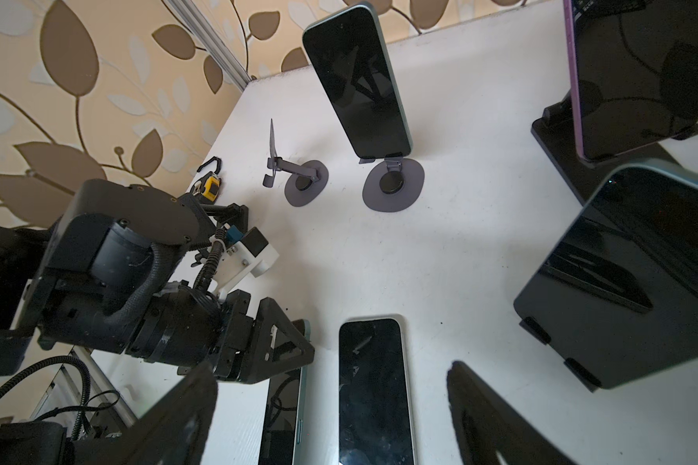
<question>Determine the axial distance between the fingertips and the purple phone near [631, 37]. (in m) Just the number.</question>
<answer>0.148</answer>
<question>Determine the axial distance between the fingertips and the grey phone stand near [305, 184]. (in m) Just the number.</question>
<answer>0.354</answer>
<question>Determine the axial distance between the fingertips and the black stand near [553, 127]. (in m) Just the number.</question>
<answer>0.234</answer>
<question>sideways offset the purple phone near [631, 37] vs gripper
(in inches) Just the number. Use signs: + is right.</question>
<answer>+8.1</answer>
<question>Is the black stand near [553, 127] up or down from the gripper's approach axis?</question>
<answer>up</answer>
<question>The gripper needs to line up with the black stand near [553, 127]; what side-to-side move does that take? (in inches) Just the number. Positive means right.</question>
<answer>+9.5</answer>
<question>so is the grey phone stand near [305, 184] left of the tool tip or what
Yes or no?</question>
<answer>yes</answer>
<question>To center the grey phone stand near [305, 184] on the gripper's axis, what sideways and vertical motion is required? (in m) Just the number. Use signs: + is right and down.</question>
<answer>-0.038, +0.051</answer>
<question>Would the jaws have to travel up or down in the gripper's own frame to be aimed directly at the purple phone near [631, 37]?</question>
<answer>up</answer>
